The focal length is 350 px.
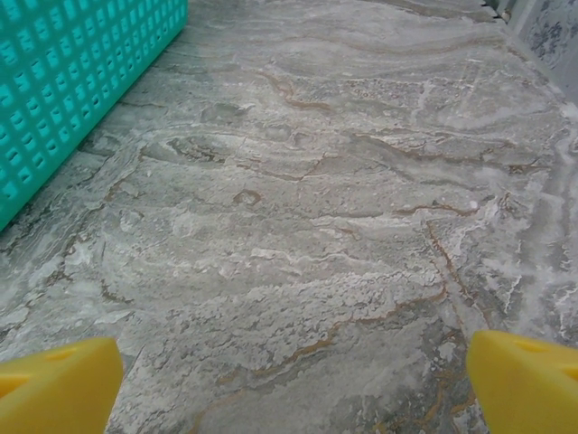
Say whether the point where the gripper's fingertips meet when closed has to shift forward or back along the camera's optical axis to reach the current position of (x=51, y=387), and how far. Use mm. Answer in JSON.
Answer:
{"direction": "back", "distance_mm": 25}

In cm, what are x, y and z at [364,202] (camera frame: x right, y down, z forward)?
(4.0, -0.8, 19.2)

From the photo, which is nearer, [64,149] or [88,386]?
[88,386]

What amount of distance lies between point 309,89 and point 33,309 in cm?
20.9

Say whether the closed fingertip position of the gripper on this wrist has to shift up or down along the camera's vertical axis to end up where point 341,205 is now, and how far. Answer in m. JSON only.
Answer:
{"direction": "up", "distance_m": 0.042}

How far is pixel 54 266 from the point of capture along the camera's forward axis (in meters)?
0.167

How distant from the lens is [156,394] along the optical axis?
0.134m

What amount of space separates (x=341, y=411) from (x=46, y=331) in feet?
0.415

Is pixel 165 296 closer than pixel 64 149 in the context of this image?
Yes

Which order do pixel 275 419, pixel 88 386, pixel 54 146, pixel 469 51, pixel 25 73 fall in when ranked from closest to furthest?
pixel 88 386
pixel 275 419
pixel 25 73
pixel 54 146
pixel 469 51

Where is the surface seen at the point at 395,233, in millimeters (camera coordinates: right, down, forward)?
(54, 8, 180)

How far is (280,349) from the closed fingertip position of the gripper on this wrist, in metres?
0.055

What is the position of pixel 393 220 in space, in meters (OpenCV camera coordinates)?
(0.054, 0.001, 0.185)

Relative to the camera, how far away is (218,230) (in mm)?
180

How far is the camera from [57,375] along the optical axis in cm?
7.1

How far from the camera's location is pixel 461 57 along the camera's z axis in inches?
11.24

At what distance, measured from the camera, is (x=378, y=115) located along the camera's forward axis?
0.238 m

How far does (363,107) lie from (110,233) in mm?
178

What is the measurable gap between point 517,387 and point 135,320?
0.457ft

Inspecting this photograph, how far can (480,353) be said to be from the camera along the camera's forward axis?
0.292 ft

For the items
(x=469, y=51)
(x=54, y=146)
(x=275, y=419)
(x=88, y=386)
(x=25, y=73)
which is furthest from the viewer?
(x=469, y=51)

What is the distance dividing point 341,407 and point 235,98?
20.3 centimetres

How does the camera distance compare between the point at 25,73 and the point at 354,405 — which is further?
the point at 25,73

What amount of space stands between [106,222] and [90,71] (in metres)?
0.087

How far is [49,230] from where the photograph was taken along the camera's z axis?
0.179 metres

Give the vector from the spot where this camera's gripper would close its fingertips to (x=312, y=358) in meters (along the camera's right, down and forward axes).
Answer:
(0.008, 0.022, 0.050)

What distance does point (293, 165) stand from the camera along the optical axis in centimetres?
20.9
